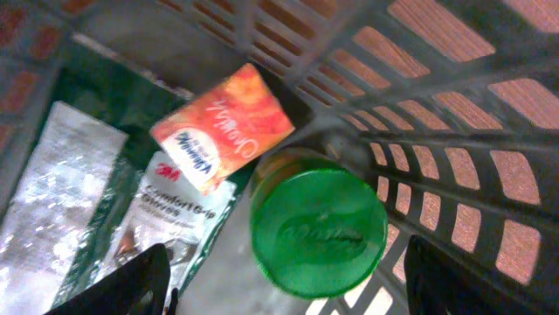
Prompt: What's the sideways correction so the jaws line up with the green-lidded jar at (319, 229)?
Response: 0.7 inches right

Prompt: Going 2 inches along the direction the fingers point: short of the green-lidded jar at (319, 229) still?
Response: no

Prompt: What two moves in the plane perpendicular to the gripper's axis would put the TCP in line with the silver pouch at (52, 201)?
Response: 5.2 inches left / 0.9 inches down

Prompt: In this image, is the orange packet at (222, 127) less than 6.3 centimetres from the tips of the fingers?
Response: no

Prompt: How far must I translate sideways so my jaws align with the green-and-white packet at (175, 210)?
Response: 2.5 inches left

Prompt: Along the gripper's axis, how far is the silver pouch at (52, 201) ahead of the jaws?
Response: 2.6 inches

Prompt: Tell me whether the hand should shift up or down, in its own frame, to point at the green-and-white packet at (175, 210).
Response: down

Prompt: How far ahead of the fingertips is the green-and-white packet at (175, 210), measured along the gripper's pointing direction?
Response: 2.7 inches

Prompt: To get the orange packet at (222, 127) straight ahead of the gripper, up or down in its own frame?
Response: up

